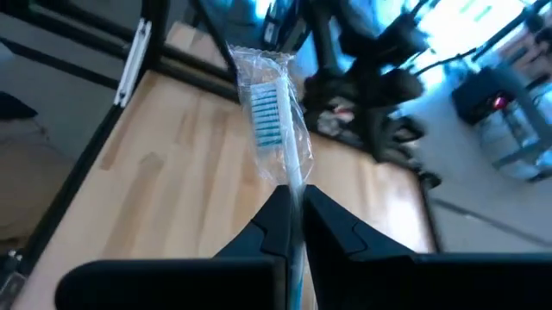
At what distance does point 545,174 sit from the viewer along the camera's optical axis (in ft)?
9.626

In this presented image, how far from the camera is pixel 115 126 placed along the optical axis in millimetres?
467

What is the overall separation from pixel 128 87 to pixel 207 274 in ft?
1.779

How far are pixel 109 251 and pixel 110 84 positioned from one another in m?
0.293

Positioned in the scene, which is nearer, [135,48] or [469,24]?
[135,48]

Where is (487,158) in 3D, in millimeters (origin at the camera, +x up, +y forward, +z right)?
(-60, 2866, 2197)

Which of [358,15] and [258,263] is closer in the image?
[258,263]

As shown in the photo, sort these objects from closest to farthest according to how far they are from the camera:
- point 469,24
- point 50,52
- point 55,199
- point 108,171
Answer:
1. point 55,199
2. point 108,171
3. point 50,52
4. point 469,24

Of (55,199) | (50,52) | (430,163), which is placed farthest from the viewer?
(430,163)

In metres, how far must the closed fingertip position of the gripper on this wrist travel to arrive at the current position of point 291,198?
0.016

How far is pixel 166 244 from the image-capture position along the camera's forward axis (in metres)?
0.407

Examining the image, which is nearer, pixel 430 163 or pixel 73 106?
pixel 73 106

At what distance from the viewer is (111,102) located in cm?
48.6

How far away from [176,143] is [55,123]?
0.179 m

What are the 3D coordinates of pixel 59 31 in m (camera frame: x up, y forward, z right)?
(0.221, 0.509, -0.395)

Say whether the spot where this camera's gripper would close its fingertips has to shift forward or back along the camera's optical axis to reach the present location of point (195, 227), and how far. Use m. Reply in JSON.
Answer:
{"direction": "forward", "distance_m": 0.330}

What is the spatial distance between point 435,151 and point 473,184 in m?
0.468

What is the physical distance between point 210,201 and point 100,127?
216 millimetres

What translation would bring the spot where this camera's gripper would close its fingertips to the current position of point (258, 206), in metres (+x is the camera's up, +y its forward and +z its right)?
(-0.079, 0.401, -0.040)

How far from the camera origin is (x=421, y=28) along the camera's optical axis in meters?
0.411

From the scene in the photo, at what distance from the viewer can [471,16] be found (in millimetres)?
3864

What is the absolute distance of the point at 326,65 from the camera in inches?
21.12

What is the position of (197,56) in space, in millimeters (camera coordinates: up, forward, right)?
(210, 614, -170)

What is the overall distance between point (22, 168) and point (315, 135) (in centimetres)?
53.1

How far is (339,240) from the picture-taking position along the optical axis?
6.5 centimetres

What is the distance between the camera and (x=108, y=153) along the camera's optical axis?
43.9 cm

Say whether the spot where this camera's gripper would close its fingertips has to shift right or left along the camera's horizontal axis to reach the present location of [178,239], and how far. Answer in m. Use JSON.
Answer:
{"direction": "left", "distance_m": 0.155}
